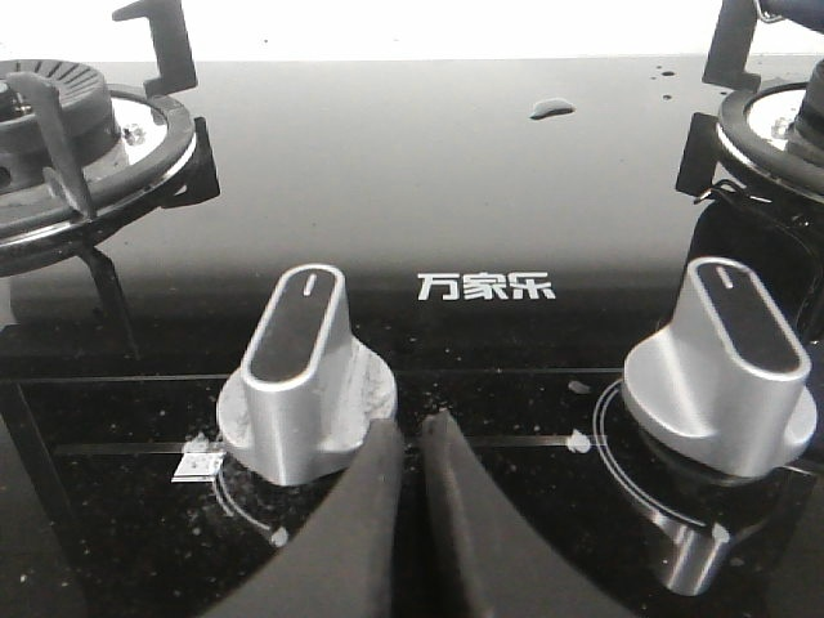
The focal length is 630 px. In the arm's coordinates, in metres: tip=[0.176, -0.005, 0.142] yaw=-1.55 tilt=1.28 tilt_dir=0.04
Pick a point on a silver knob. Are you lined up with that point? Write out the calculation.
Silver knob: at (304, 374)
Going straight down, the gripper lands at: (415, 568)
Offset right in the image ≈ -0.021 m
Offset up in the image ≈ 0.017 m
Image right, in the arm's axes = (cos(yaw), sin(yaw)) = (cos(-1.55), sin(-1.55)) = (0.021, -1.000)
Image up, in the arm's axes = (-sin(yaw), cos(yaw)) = (1.000, 0.021)
Move = offset right · image right + offset up · image up = -0.021 · (0.021, -1.000) + 0.017 · (1.000, 0.021) = (0.017, 0.021) m
Target = tip + move = (0.176, -0.005) + (0.017, 0.021) = (0.193, 0.016) m
Distance to move = √(0.017² + 0.021²) = 0.027 m
Lined up (within 0.02 m)? 0.027 ≥ 0.02, so no
